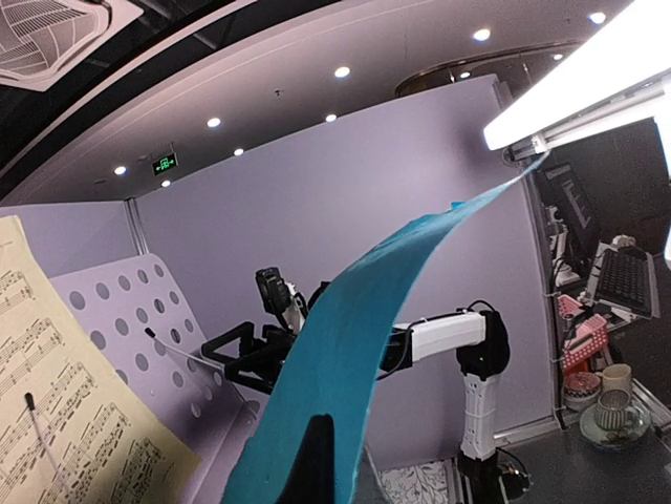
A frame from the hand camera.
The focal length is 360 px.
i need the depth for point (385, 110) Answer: about 0.80 meters
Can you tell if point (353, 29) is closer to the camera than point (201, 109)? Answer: yes
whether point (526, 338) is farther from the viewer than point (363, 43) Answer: no
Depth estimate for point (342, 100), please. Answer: about 3.61 meters
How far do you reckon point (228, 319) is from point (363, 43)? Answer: about 2.52 meters
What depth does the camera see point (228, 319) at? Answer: about 0.95 meters
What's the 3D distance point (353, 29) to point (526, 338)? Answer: about 2.45 meters
